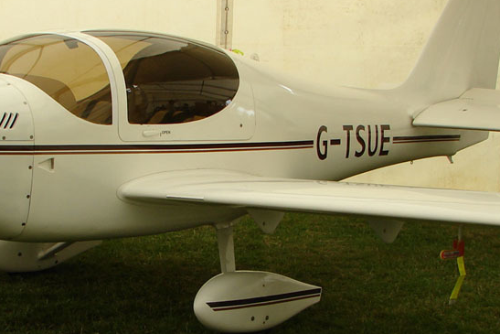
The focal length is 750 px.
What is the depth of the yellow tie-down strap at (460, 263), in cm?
343.2
